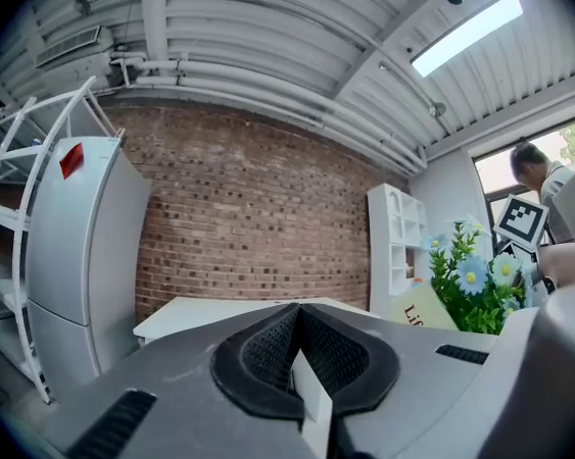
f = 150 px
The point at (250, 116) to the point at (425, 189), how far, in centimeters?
~268 centimeters

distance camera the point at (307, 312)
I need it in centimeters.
~9 centimeters

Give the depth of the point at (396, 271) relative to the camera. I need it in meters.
~1.39 meters

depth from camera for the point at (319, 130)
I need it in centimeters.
~161 centimeters

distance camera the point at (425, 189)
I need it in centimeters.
~191 centimeters

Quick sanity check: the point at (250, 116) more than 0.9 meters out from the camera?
yep

